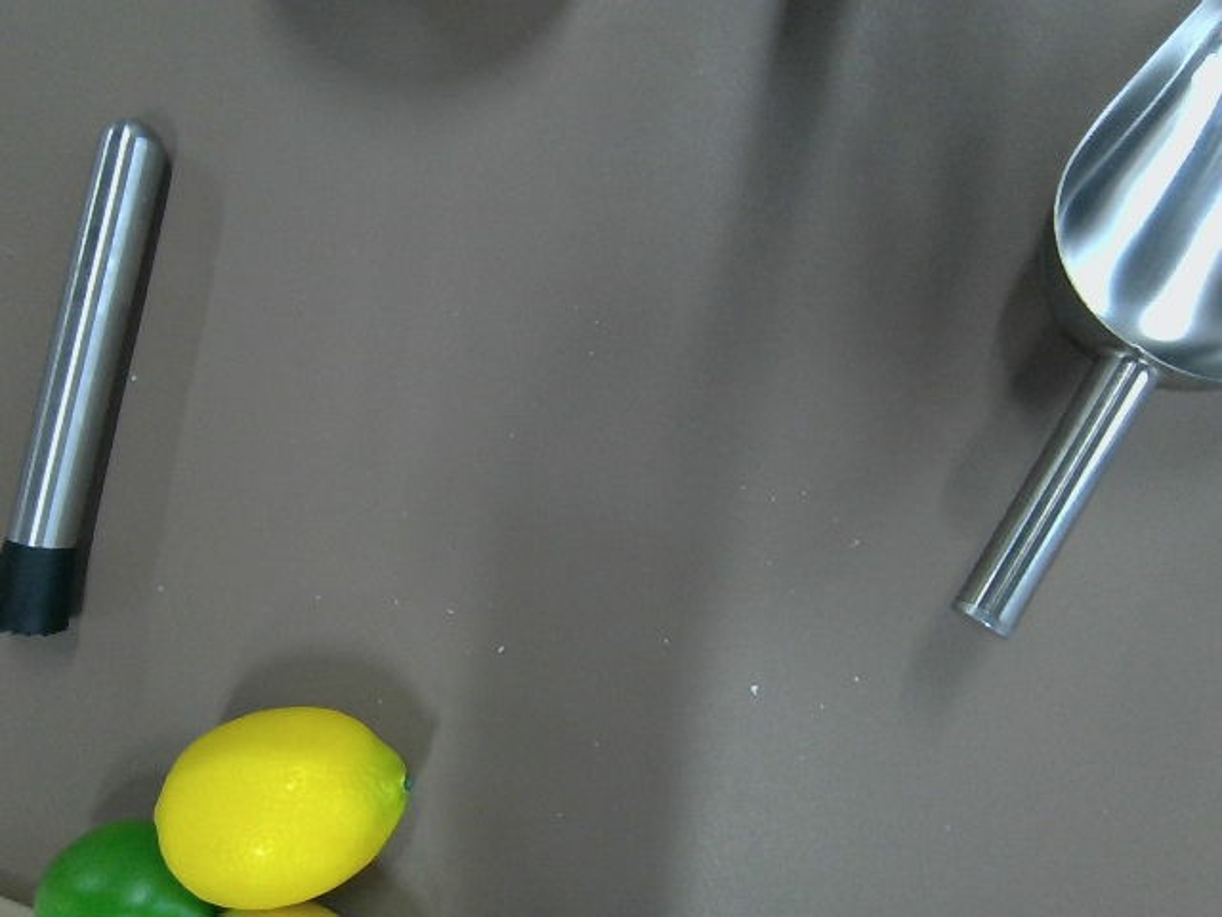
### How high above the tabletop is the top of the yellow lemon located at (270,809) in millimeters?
61 mm.

